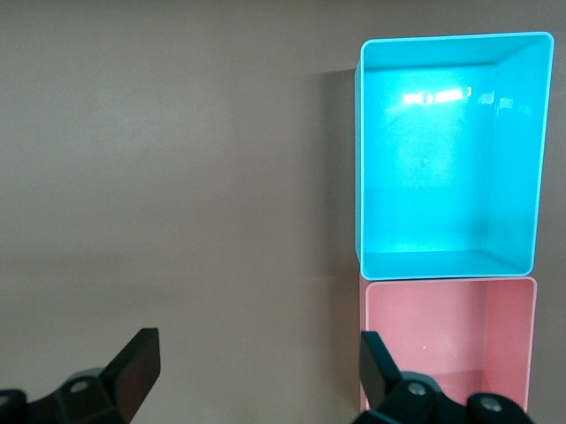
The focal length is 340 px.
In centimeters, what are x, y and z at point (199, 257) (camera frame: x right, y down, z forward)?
(-14.7, 7.5, 58.5)

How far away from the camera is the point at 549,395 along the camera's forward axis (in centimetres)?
60.9

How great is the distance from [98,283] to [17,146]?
0.266 metres

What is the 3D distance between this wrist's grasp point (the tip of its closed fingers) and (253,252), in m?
0.420

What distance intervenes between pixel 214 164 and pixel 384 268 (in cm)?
31.4

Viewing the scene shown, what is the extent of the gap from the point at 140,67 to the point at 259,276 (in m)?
0.391

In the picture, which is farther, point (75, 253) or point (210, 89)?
point (75, 253)

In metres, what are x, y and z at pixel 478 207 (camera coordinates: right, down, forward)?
(0.320, -0.010, 0.561)

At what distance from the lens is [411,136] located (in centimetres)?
54.7

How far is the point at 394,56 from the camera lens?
1.565 ft

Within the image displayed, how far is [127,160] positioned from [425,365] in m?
0.627

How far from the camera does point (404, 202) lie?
22.24 inches

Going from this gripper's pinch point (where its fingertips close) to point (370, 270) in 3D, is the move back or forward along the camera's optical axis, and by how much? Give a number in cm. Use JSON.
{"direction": "forward", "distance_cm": 34.7}

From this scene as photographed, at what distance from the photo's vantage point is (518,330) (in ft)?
1.691

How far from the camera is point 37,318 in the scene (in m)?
0.612

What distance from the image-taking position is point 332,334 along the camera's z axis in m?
0.602

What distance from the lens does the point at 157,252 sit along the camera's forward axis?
58.6cm

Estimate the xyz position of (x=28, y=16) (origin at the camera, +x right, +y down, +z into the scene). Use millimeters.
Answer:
(-399, -307, 530)

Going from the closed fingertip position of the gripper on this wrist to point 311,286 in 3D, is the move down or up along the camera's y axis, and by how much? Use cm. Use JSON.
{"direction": "down", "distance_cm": 6.6}

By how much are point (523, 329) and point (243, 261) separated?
17.45 inches

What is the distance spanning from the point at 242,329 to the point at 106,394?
1.701 ft

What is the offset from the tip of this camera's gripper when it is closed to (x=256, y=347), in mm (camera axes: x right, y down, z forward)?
(-41, 180, 446)

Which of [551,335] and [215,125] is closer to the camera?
[215,125]

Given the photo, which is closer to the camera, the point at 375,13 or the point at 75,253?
the point at 375,13

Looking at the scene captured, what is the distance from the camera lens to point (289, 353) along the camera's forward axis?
2.002 feet
